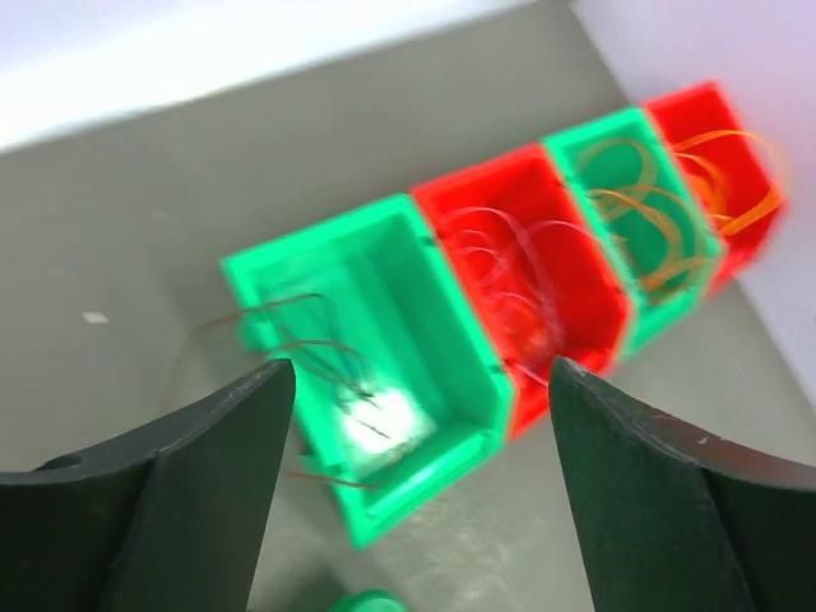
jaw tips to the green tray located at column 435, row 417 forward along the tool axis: 9.0cm
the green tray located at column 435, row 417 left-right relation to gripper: right
